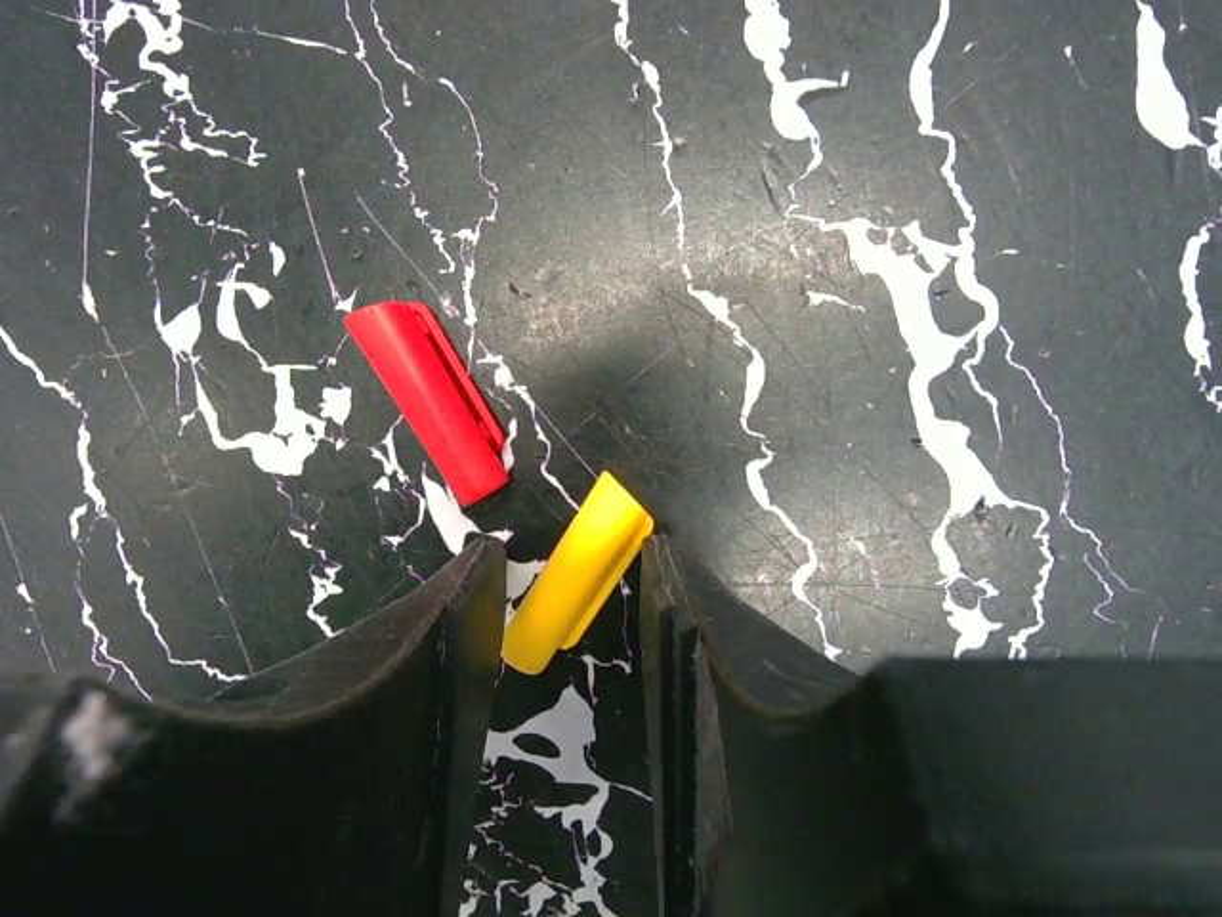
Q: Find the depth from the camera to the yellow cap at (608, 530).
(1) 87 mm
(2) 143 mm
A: (2) 143 mm
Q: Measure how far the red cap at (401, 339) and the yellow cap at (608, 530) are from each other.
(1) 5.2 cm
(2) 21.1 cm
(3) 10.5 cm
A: (1) 5.2 cm
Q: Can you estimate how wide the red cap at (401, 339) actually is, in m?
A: 0.014 m
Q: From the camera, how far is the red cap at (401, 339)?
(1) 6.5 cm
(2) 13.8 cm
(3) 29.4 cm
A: (2) 13.8 cm
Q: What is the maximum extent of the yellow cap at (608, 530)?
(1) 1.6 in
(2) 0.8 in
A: (1) 1.6 in
